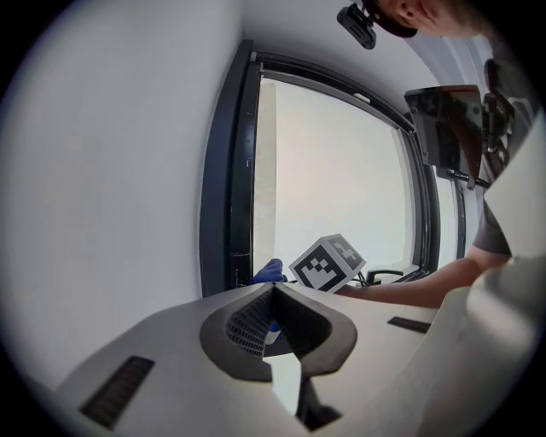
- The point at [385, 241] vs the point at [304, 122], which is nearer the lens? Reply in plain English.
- The point at [304, 122] is in front.
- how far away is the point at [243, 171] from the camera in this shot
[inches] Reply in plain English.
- The camera is 8.6 inches from the point at [243, 171].
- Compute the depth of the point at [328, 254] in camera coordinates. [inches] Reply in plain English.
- I'd estimate 5.9 inches.
